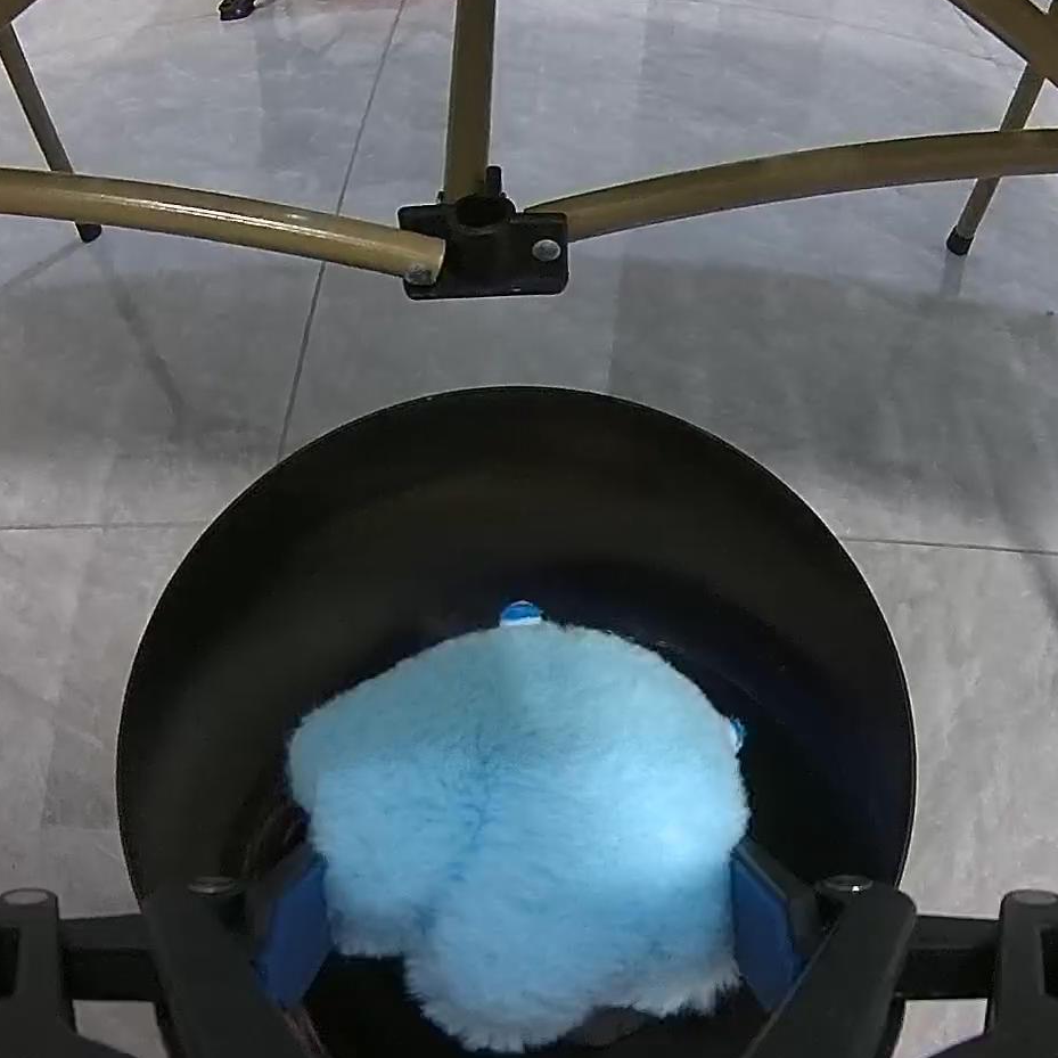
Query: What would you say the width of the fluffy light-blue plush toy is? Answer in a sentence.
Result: A gripper closing on the fluffy light-blue plush toy needs an opening of about 7.2 cm.
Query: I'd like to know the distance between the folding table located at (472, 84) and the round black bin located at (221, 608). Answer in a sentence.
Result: Taking depth into account, the folding table and the round black bin are 18.9 cm apart.
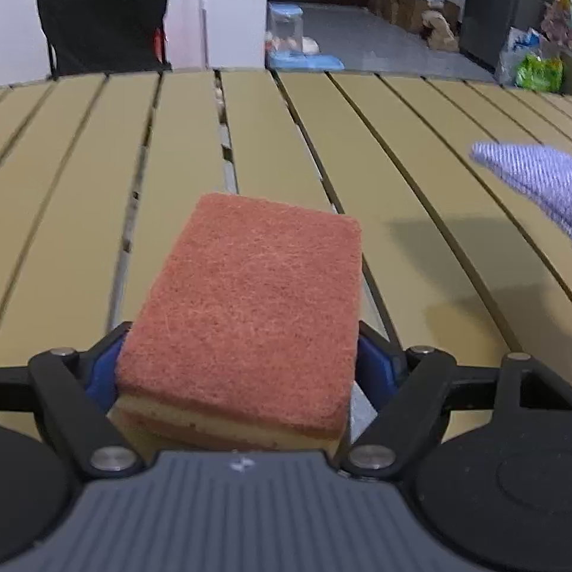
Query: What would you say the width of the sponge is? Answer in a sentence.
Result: A gripper closing on the sponge needs an opening of about 6.3 cm.
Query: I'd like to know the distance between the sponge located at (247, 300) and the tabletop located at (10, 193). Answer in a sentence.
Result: Taking depth into account, the sponge and the tabletop are 21.6 cm apart.
